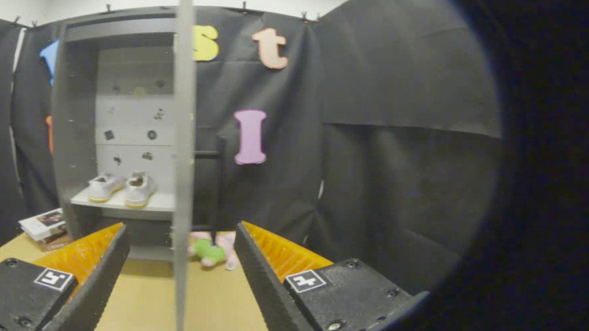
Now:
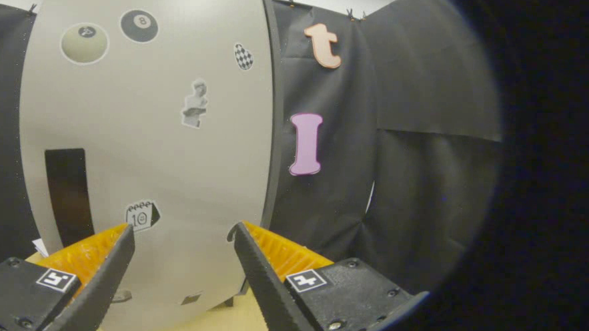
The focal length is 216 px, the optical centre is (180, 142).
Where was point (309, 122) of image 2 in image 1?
[252, 117]
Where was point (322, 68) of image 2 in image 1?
[267, 69]
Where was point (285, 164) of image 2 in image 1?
[230, 155]
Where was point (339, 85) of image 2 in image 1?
[285, 84]
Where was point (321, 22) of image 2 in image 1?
[271, 26]
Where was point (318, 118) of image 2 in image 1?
[261, 114]
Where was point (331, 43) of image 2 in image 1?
[279, 46]
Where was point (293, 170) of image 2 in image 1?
[238, 160]
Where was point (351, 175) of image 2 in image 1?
[298, 165]
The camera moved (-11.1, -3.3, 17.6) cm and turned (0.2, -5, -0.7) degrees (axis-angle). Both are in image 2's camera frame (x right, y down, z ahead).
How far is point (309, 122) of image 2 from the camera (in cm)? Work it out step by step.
Match in image 1: (252, 117)
Lens distortion: too large to triangulate
Estimated depth ~ 82.0 cm
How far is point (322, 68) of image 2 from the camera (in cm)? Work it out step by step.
Match in image 1: (267, 69)
Lens distortion: too large to triangulate
Estimated depth ~ 77.2 cm
